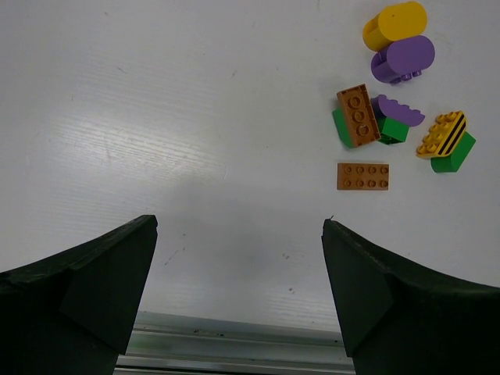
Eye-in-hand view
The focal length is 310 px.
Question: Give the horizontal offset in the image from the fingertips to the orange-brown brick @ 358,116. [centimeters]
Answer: Estimate: 12.4 cm to the right.

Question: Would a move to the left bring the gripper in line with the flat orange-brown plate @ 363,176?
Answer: no

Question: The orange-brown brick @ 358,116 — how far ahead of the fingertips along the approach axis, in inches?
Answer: 7.8 in ahead.

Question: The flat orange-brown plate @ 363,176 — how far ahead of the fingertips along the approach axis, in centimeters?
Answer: The flat orange-brown plate @ 363,176: 16.1 cm.

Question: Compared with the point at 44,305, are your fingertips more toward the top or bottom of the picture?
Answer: The fingertips are closer to the top edge than the point at 44,305.

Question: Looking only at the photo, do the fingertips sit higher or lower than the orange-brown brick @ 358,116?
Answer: In the photo, the fingertips appear lower than the orange-brown brick @ 358,116.

